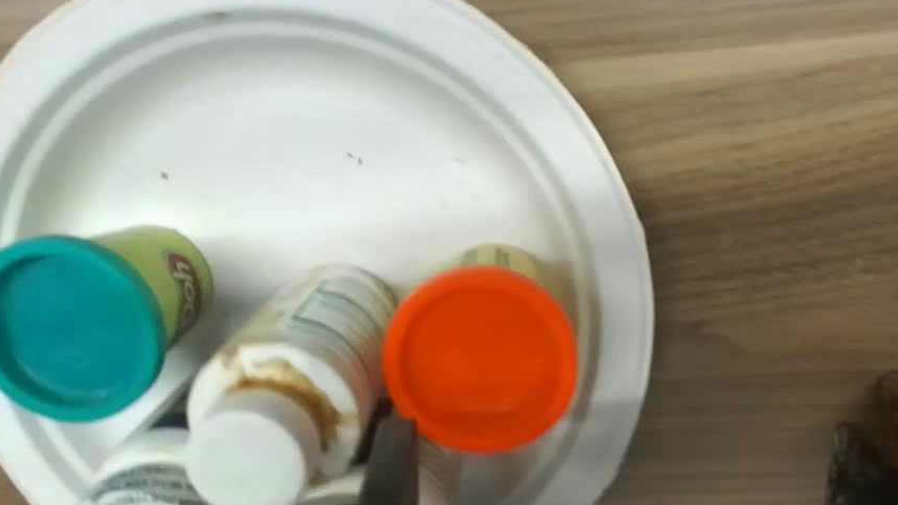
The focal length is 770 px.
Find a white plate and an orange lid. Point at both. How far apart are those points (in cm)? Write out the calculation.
White plate: at (269, 103), depth ≈ 22.7 cm
Orange lid: at (480, 343), depth ≈ 19.8 cm
Offset across the image ≈ 9.4 cm
Depth offset = 22.7 - 19.8 = 2.9 cm
Straight-line distance = √(offset across the image² + depth offset²) = √(9.4² + 2.9²) = 9.8 cm
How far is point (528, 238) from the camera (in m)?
0.239
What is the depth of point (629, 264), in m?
0.225
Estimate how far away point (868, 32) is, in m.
0.219
